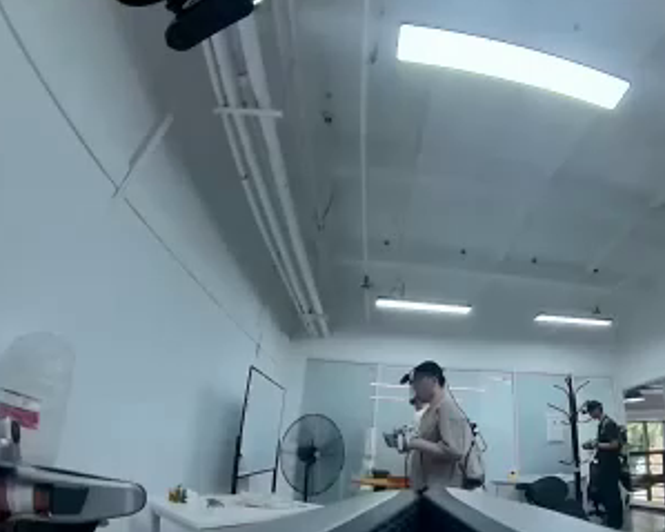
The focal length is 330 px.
Q: How far from the camera would you say the surface at <354, 401> is in feet? Number only.
A: 15.2
Q: How far from the camera would you say the surface at <179, 74> is in feet? Number only.
A: 6.8
Q: How far from the camera would you say the surface at <428, 328> is in feet? Number only.
A: 16.7
Q: How far from the camera would you say the surface at <617, 185> is in feet? Number only.
A: 9.0
Q: How far from the camera would you say the surface at <194, 488> is in feet? Number only.
A: 7.4
Q: How far from the camera would you say the surface at <603, 125> is in feet? Number only.
A: 7.5
Q: Say the depth of the surface at <210, 479>. (Unit: feet) Number only.
A: 8.2
Q: What distance is there between the surface at <354, 401> and the surface at <428, 328> in feet? Number only.
A: 5.4
